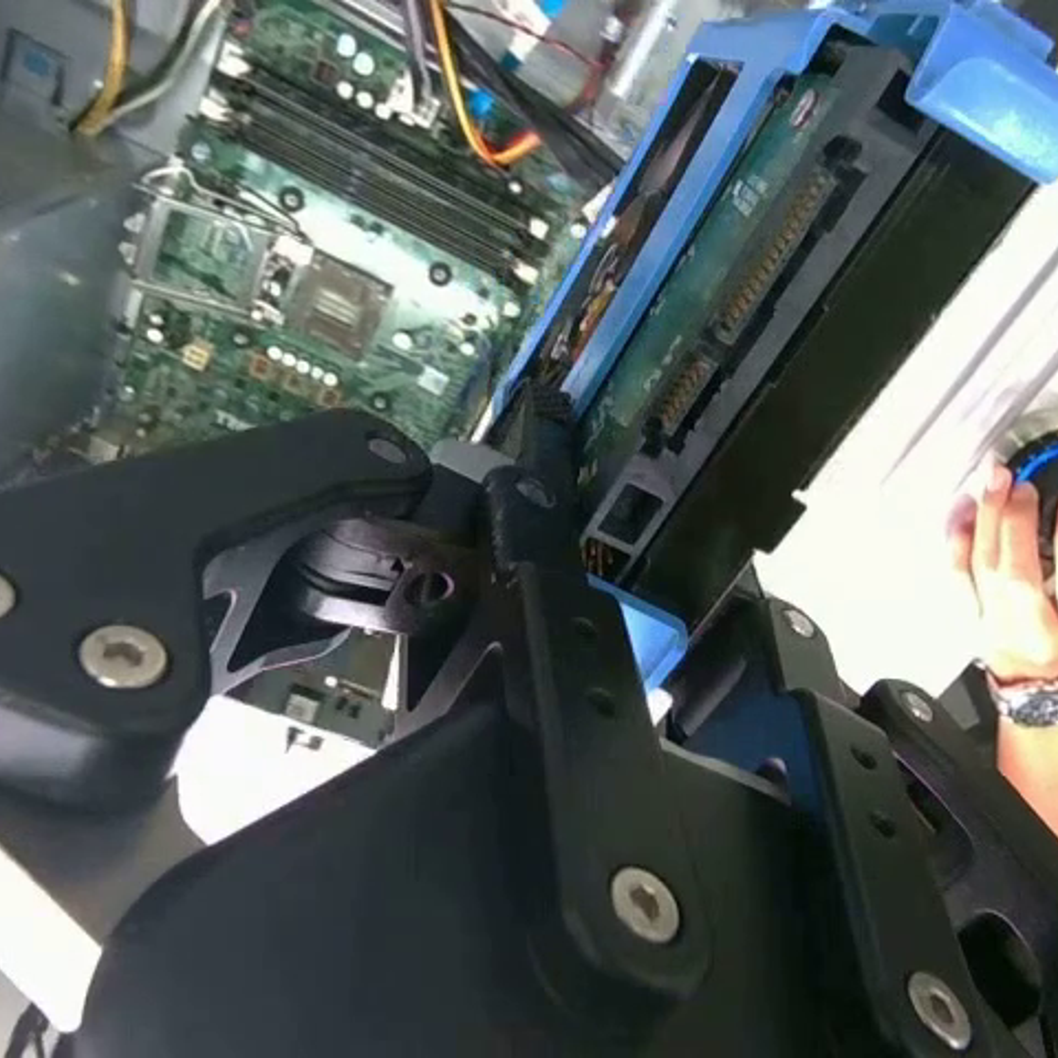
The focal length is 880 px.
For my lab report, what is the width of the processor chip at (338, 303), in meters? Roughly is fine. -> 0.04 m.
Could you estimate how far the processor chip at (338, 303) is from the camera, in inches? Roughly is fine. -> 17 in.
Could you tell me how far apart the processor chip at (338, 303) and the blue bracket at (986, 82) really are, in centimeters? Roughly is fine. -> 37 cm.
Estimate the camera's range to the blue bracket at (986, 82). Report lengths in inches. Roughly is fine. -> 4 in.
